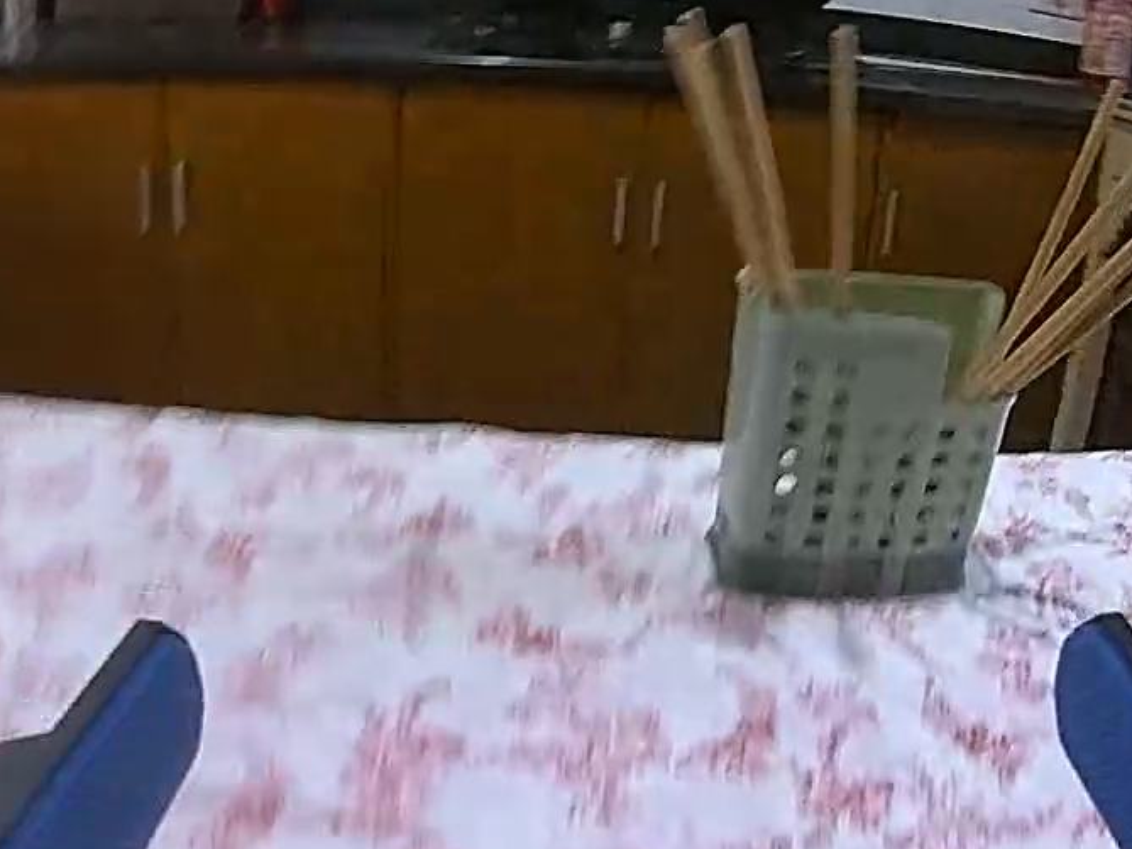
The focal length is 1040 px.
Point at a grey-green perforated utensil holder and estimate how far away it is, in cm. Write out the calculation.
Pixel: (857, 481)
Opposite edges: (850, 598), (877, 276)
Apparent span = √((877 - 850)² + (598 - 276)²) = 323 px
True span ≈ 15.4 cm
Distance from the camera = focal length × true span / apparent span = 1040 × 15.4 / 323 = 49.6 cm
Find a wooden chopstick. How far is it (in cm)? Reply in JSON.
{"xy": [782, 252], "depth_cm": 42.0}
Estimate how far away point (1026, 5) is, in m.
2.083
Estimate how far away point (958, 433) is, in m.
0.456
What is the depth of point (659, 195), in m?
1.594
